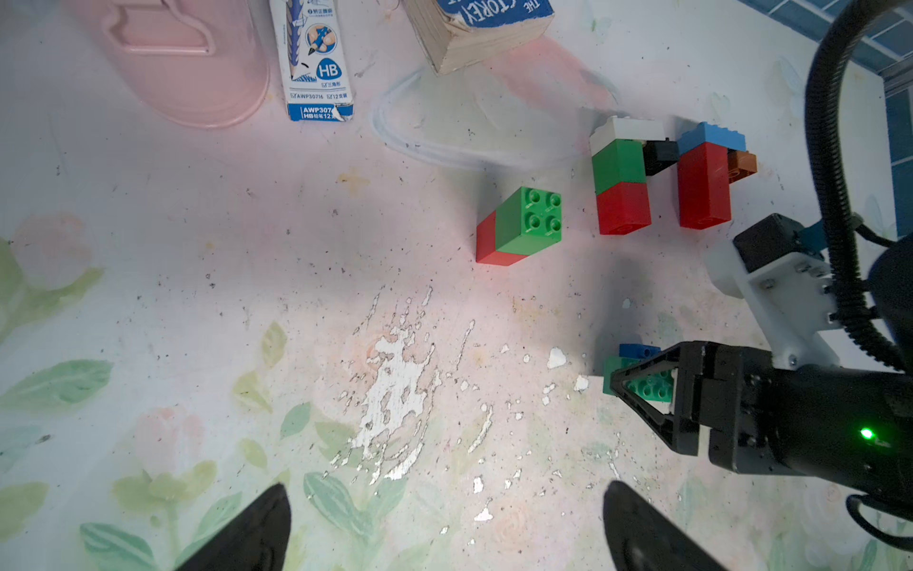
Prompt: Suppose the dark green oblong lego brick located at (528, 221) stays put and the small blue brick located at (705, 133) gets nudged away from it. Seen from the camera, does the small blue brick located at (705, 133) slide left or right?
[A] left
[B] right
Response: B

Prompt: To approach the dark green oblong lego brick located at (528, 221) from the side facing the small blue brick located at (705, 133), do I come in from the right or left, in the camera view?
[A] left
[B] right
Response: B

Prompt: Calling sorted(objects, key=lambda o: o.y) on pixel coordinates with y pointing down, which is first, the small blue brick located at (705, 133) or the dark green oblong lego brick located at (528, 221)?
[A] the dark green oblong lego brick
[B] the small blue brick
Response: B

